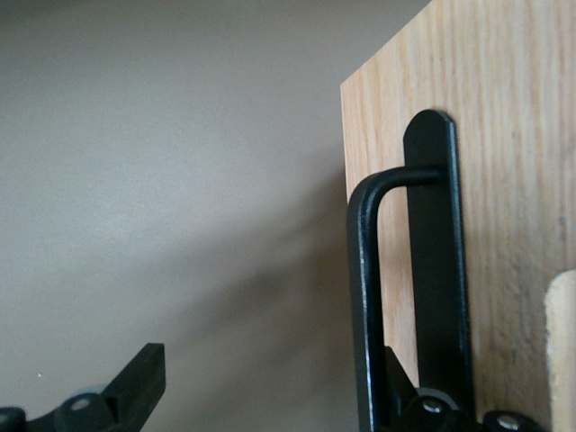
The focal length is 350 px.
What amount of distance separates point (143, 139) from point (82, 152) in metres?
0.056

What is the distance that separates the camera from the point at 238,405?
1.191 ft

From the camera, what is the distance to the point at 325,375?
0.385 metres

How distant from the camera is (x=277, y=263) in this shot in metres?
0.369

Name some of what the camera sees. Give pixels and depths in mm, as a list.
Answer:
- handle (364, 298): 119 mm

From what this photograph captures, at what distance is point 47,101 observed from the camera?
31.4cm

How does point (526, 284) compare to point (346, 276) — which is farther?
point (346, 276)

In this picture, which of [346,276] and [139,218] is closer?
[139,218]

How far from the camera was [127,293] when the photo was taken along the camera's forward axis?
33.6 centimetres

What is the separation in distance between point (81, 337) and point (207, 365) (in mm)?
122

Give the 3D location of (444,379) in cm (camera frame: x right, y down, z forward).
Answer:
(6.0, 6.2, 13.5)

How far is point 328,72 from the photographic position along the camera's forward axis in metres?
0.376

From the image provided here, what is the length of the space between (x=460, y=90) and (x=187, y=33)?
301 millimetres

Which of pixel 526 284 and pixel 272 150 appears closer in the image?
pixel 526 284

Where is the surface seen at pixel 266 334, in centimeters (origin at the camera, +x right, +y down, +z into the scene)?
(-2.5, 12.0, 36.9)

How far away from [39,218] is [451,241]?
344 mm

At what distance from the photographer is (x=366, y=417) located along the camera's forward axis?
0.384 ft

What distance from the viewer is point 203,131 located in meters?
0.347
